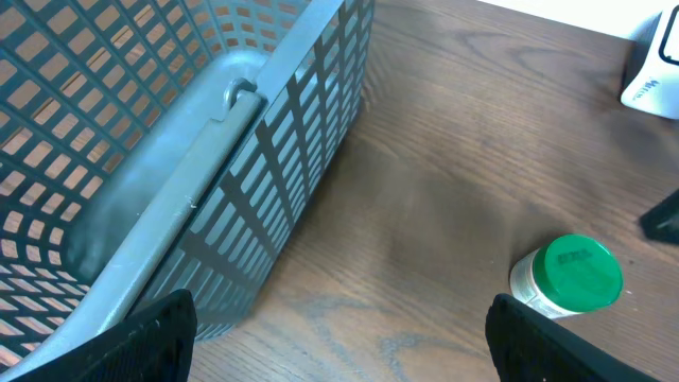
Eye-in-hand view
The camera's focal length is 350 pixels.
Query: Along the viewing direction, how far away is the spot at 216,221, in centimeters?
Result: 18.2 centimeters.
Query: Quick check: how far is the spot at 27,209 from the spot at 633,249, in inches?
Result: 25.6 inches.
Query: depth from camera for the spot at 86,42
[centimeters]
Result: 35.0 centimeters.
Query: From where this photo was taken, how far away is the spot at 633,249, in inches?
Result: 15.2 inches.
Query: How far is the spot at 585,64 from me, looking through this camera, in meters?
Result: 0.502 meters.
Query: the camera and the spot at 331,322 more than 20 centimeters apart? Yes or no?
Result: Yes.
